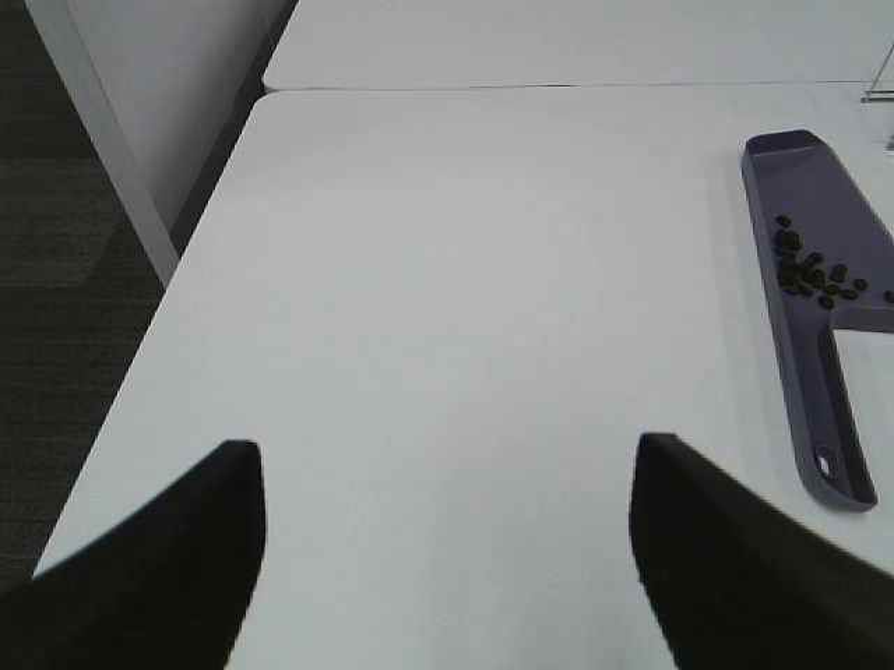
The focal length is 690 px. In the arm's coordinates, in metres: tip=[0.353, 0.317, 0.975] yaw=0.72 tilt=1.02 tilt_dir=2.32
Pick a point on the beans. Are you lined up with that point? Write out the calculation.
Beans: at (813, 274)
Going straight down, the gripper lands: below the image
Error right in the image: about 0.251 m
Error up in the image: about 0.263 m
Image right, in the arm's axes = (cos(yaw), sin(yaw)) = (cos(0.72), sin(0.72)) = (0.752, 0.659)
Image up, in the arm's axes = (-sin(yaw), cos(yaw)) = (-0.659, 0.752)
Move = error right * image right + error up * image up = 0.251 * (0.752, 0.659) + 0.263 * (-0.659, 0.752) = (0.015, 0.363) m
Goal = tip + move = (0.353, 0.317) + (0.015, 0.363) = (0.368, 0.680) m
Length of the move = sqrt(0.015^2 + 0.363^2) = 0.363 m
Lined up (within 0.02 m)? 0.363 >= 0.02, so no
